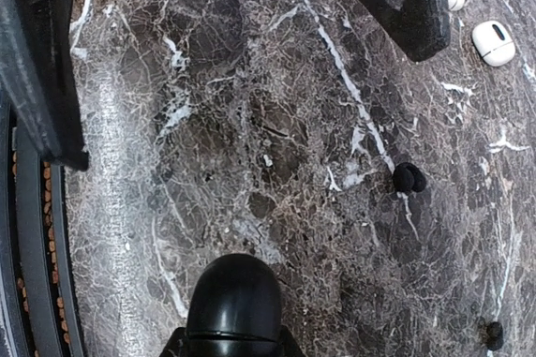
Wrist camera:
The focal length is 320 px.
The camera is 0.201m above the table.
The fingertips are 0.101m off the table.
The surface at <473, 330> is 0.000m above the table.
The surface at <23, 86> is 0.154m above the table.
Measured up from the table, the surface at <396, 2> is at 0.136m.
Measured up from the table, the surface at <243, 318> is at 0.126m.
